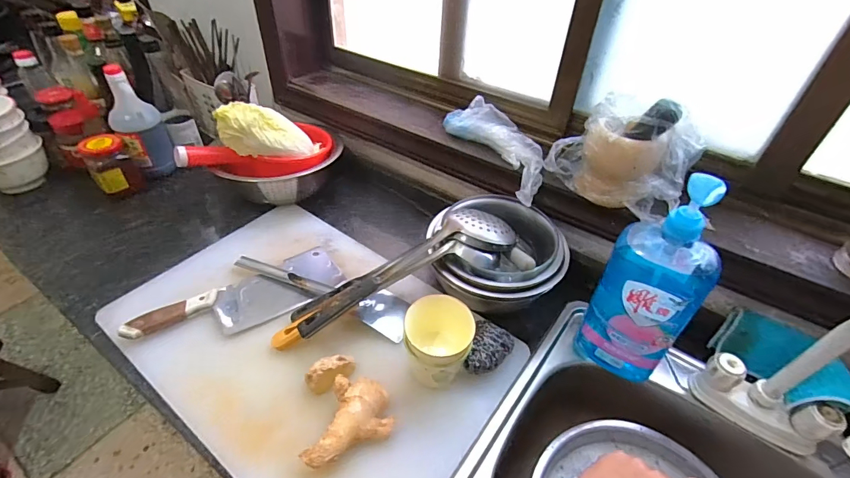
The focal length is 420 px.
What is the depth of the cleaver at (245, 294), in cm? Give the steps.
Endpoints: (125, 339), (333, 260)
Actual size ≈ 32.9 cm
Size in the image = √((333 - 125)² + (339 - 260)²) = 222 px
Distance from the camera = focal length · actual size / size in the image = 420 · 32.9 / 222 = 62.2 cm
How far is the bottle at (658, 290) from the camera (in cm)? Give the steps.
Endpoints: (710, 175), (611, 373)
Actual size ≈ 26.8 cm
Size in the image = √((710 - 611)² + (373 - 175)²) = 221 px
Distance from the camera = focal length · actual size / size in the image = 420 · 26.8 / 221 = 50.9 cm
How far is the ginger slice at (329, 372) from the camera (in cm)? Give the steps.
Endpoints: (308, 389), (353, 358)
Actual size ≈ 6.8 cm
Size in the image = √((353 - 308)² + (389 - 358)²) = 55 px
Distance from the camera = focal length · actual size / size in the image = 420 · 6.8 / 55 = 51.9 cm
